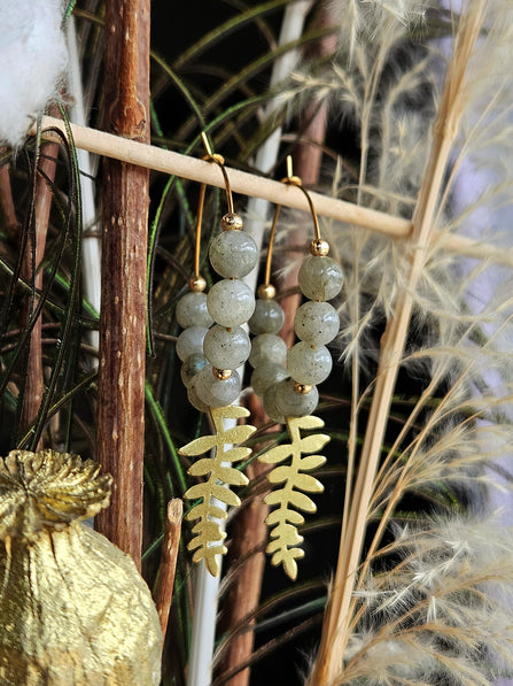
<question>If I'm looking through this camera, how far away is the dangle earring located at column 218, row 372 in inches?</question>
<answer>About 6.6in from the camera.</answer>
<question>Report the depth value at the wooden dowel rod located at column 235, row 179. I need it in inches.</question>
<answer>6.6in or so.</answer>
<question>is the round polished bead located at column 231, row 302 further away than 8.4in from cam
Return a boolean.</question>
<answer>false</answer>
